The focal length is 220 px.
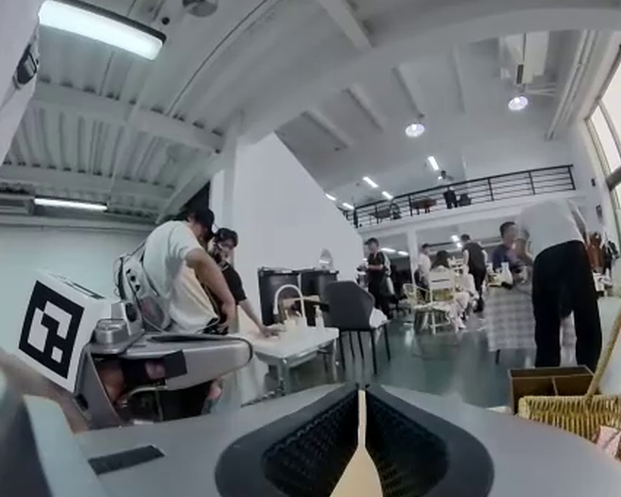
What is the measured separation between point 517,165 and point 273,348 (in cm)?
647.9

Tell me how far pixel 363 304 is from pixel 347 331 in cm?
28.7

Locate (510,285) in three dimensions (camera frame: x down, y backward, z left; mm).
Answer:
(246, -1189, -1457)

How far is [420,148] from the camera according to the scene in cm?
519.8

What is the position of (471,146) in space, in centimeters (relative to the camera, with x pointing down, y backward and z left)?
(-283.4, -461.4, -402.4)

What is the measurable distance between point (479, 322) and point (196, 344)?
3.593 meters

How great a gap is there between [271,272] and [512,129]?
6422 millimetres

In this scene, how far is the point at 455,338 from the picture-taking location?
2083mm

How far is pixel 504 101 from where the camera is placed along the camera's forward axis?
3.580 m

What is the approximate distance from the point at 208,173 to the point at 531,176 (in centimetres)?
655.9

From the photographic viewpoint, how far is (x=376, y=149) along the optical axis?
5725mm

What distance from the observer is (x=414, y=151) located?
527.8 cm

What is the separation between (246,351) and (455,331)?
306.8 cm

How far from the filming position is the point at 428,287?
8.205 feet

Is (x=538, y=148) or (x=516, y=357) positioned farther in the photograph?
(x=538, y=148)

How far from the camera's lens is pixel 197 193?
3.295m

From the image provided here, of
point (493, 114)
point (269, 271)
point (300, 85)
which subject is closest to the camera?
point (300, 85)

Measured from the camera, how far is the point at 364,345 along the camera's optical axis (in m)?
2.091

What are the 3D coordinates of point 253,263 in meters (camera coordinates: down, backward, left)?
(0.139, -2.121, 0.539)

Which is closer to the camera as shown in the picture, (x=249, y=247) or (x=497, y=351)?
(x=497, y=351)

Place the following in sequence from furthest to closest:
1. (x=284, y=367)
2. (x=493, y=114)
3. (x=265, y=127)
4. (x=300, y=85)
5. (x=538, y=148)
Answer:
(x=493, y=114), (x=538, y=148), (x=265, y=127), (x=300, y=85), (x=284, y=367)

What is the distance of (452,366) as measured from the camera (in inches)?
56.85

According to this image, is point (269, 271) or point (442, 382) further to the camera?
point (269, 271)
